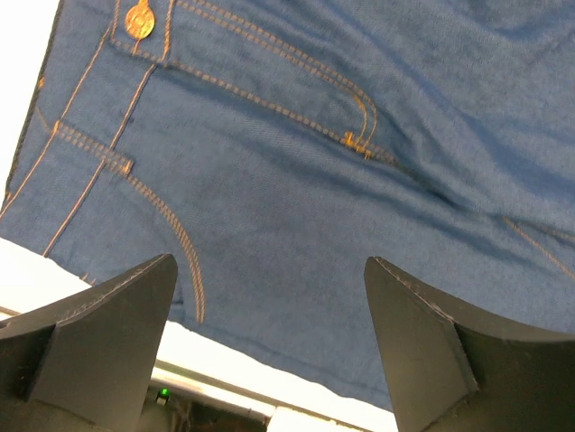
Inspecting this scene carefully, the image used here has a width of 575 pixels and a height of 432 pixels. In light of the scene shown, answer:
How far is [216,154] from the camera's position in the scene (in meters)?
0.26

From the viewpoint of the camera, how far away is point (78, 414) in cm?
7.9

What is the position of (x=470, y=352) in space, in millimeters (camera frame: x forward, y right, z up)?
(68, 36, -27)

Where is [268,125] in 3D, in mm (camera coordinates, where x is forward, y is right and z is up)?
(263, -14, 67)

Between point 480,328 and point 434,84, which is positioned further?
point 434,84

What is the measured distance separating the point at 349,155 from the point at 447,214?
9.2 centimetres

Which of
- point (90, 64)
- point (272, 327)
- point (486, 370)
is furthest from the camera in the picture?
point (272, 327)

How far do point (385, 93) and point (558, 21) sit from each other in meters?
0.14

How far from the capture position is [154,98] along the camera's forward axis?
0.25 m

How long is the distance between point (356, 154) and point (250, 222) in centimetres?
9.7

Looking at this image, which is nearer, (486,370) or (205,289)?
(486,370)

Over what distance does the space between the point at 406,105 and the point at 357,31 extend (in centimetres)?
6.4

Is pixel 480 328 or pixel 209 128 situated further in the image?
pixel 209 128

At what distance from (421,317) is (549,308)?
298 millimetres

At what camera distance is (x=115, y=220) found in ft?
0.88

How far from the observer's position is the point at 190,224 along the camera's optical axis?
0.895 feet

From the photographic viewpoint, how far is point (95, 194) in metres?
0.26

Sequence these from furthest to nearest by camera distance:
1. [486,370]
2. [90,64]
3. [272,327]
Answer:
[272,327]
[90,64]
[486,370]

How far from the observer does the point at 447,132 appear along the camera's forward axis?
0.882ft

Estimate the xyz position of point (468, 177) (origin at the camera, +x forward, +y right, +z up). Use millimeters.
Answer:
(272, 139, 30)

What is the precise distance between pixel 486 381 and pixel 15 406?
8.6 centimetres

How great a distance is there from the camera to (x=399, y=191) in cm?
27.8

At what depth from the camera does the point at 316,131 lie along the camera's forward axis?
26.6 centimetres
